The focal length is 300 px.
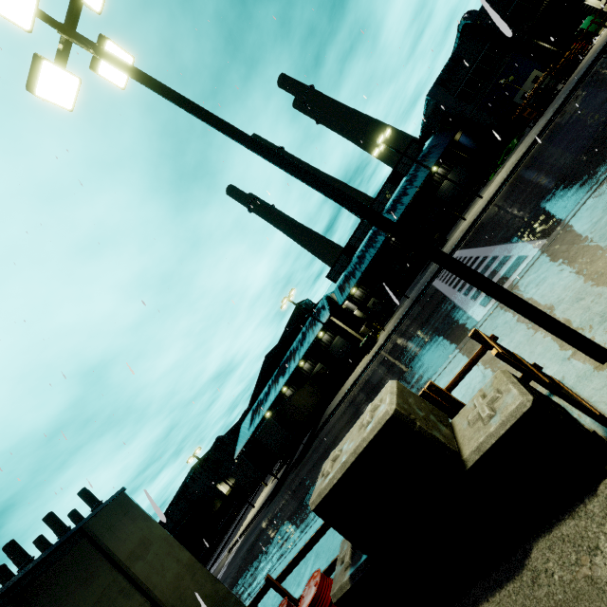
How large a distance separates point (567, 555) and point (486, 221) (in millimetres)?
19271

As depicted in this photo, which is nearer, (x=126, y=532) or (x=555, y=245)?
(x=126, y=532)

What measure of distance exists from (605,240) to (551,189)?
722 cm

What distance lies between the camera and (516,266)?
30.0 ft

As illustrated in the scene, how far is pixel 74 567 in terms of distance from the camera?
568 cm

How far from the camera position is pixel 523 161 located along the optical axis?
1964cm

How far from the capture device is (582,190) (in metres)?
8.27

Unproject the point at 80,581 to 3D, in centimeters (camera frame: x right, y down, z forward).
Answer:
(-410, 511, 557)

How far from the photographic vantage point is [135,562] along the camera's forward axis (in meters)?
6.03

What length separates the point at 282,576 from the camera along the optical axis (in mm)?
6000

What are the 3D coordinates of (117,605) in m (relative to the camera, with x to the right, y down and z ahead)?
(-3.41, 5.53, 5.56)

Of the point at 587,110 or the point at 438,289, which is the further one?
the point at 438,289

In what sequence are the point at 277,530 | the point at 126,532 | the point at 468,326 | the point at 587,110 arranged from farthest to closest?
1. the point at 277,530
2. the point at 587,110
3. the point at 468,326
4. the point at 126,532

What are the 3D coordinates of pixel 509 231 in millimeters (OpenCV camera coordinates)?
(8326, -2890, 12250)

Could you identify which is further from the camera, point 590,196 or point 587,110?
point 587,110

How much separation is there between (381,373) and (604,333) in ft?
48.3

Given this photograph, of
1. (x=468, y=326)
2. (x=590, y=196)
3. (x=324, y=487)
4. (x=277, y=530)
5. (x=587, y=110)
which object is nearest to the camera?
(x=324, y=487)

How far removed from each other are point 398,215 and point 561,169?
25.3 meters

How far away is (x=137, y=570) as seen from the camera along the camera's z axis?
595 cm

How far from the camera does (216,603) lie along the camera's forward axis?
6.16 m

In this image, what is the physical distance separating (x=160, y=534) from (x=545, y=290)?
9.61 meters

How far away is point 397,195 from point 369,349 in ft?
73.3

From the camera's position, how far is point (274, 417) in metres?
27.0
